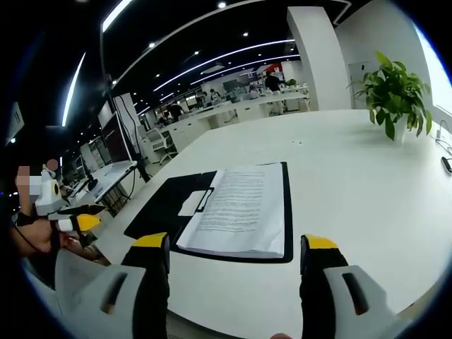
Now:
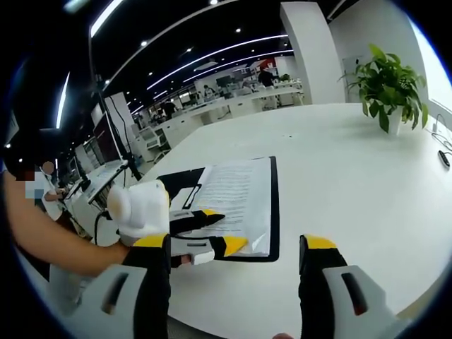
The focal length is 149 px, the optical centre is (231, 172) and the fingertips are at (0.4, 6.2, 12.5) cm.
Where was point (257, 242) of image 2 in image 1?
[271, 244]
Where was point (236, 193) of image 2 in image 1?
[249, 197]
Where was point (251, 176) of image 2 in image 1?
[263, 181]
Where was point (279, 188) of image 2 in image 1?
[291, 192]
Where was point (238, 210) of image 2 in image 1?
[252, 212]
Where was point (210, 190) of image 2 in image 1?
[222, 193]
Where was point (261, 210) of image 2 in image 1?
[275, 212]
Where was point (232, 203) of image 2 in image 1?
[245, 206]
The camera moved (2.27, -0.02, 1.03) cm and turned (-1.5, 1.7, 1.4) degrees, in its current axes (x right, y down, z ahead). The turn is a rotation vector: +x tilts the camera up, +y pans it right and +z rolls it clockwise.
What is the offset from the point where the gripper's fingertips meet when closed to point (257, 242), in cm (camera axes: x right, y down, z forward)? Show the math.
In image 1: (271, 244)
Lens distortion: too large to triangulate
Depth ≈ 21.4 cm
Right of the camera ≈ 4.0 cm
Down from the camera ≈ 11.0 cm
Offset = (right, down, depth) - fingertips = (4.0, 11.0, 21.4) - (0.4, 6.2, 12.5) = (3.6, 4.8, 8.9) cm
Between the fingers? no
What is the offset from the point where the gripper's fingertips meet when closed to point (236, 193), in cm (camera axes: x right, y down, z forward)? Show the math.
In image 1: (249, 197)
Lens distortion: small
With the camera's turn undone = (249, 197) rotated by (1.5, -1.7, -1.4) degrees = (245, 193)
Parallax in x = 245 - 236 = 9 px, too small to triangulate
Depth ≈ 34.2 cm
Right of the camera ≈ 1.0 cm
Down from the camera ≈ 4.9 cm
Offset = (right, down, depth) - fingertips = (1.0, 4.9, 34.2) - (0.4, 6.2, 12.5) = (0.6, -1.3, 21.7) cm
Between the fingers? no
